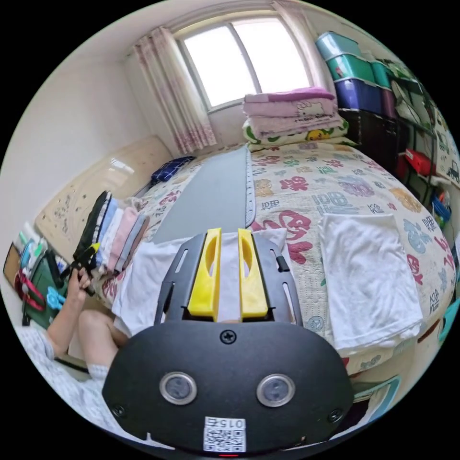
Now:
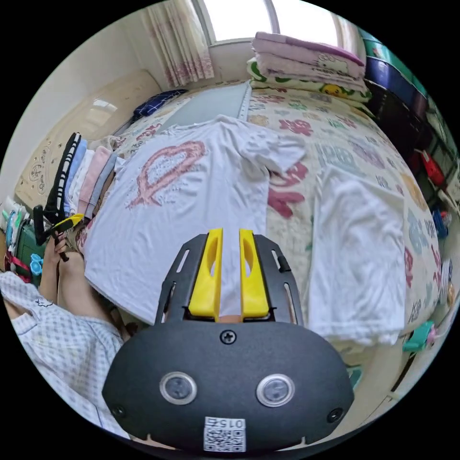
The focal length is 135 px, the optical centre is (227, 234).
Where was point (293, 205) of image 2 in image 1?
[304, 253]
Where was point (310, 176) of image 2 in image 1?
[313, 226]
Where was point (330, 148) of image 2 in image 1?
[325, 196]
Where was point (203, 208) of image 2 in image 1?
[233, 265]
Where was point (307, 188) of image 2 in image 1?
[313, 235]
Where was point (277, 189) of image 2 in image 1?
[290, 242]
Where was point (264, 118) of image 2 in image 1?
[267, 181]
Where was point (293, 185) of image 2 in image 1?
[302, 236]
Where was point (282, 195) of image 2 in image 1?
[295, 246]
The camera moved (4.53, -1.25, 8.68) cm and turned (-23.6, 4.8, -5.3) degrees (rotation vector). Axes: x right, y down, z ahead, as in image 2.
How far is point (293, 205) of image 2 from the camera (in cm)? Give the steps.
In image 1: (304, 253)
Lens distortion: too large to triangulate
Depth ≈ 32.3 cm
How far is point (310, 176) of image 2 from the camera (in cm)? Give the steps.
In image 1: (313, 226)
Lens distortion: too large to triangulate
Depth ≈ 34.4 cm
